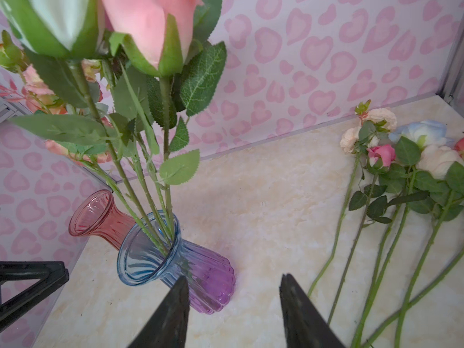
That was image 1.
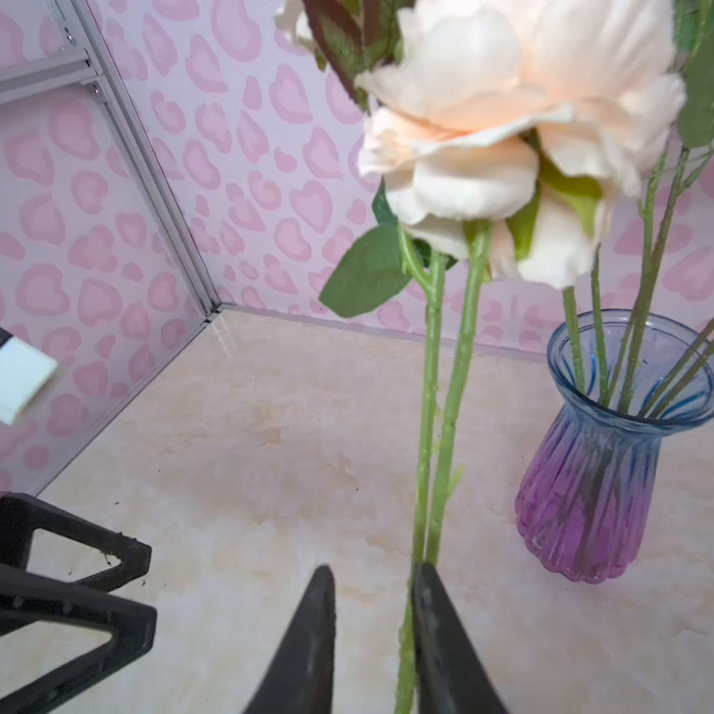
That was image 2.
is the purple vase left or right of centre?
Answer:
Right
